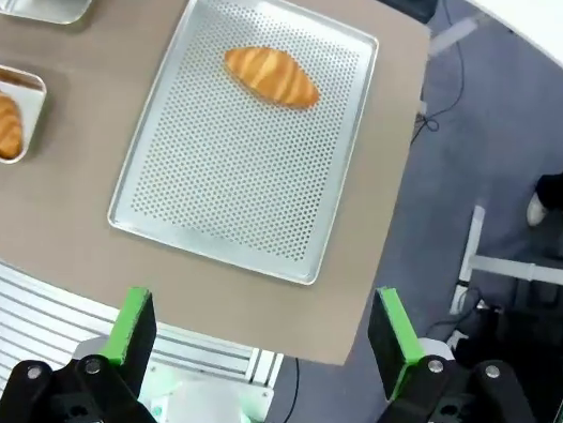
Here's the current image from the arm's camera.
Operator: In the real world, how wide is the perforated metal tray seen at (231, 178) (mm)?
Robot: About 307 mm, judging by the image.
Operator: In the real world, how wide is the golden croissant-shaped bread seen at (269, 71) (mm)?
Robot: About 70 mm, judging by the image.
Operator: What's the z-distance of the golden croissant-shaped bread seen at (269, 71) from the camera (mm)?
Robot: Depth: 513 mm.
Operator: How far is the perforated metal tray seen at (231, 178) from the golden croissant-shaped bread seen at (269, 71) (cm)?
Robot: Approximately 15.8 cm.
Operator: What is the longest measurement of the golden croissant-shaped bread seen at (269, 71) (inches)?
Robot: Estimated 5.4 in.
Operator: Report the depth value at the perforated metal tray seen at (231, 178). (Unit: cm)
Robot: Around 54.4 cm.
